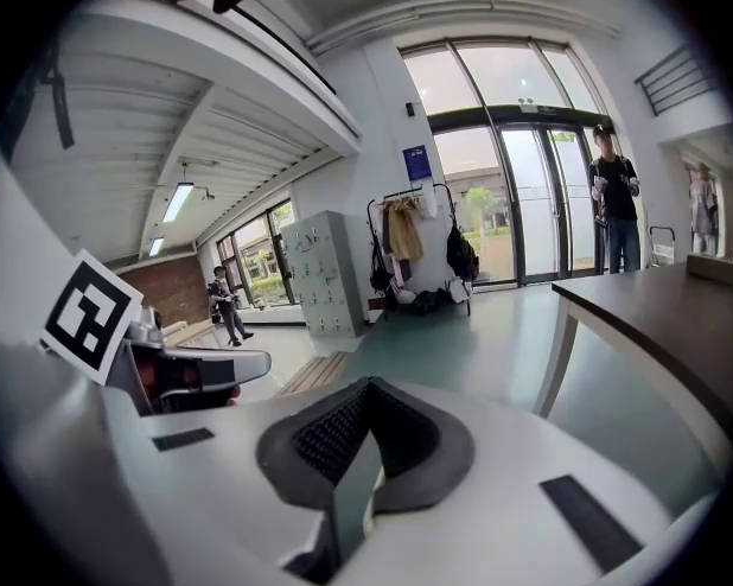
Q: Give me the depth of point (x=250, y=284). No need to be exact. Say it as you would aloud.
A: four hundred thirty-eight centimetres
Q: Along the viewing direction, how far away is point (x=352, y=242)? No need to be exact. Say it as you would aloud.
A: two hundred sixty-nine centimetres
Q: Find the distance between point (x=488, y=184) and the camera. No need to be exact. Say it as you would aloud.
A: two hundred one centimetres
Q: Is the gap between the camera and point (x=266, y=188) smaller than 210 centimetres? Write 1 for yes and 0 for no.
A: 0
